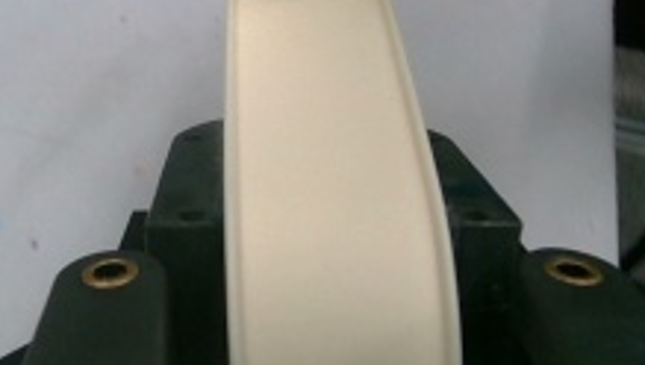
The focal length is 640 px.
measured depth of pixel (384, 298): 68 mm.
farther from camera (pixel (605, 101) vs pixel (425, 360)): Pixel (605, 101).
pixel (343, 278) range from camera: 69 mm.
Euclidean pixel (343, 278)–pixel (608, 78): 302 mm.
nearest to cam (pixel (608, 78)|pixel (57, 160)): Pixel (57, 160).
